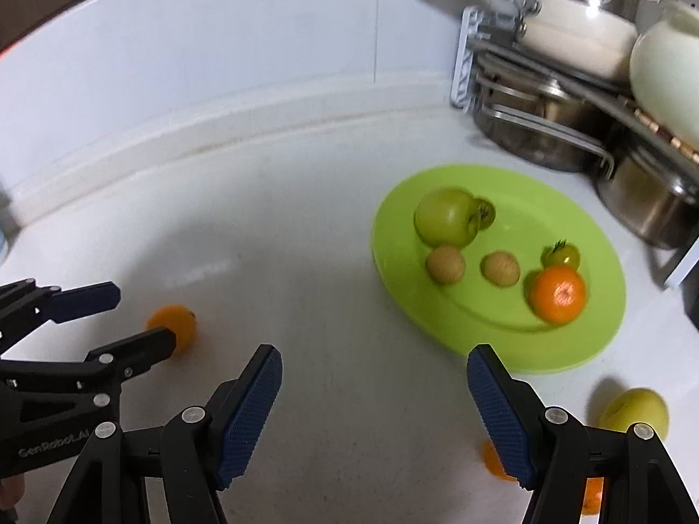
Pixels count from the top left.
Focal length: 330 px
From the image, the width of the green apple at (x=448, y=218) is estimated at 5.4 centimetres.
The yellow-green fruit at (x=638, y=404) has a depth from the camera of 13.2 centimetres.
